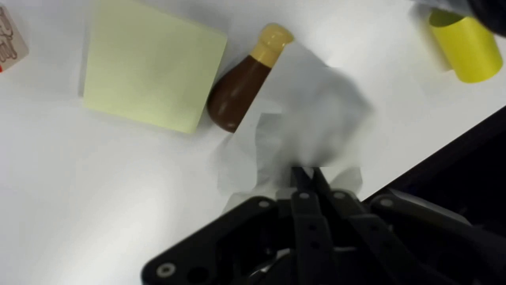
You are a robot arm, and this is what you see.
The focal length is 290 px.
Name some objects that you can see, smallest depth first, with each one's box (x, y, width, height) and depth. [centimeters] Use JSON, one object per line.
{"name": "yellow sticky note pad", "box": [84, 0, 143, 133], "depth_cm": 18.9}
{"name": "yellow cylinder", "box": [429, 10, 74, 73], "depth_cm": 19.9}
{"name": "brown toy bottle", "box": [207, 24, 87, 109], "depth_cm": 20.7}

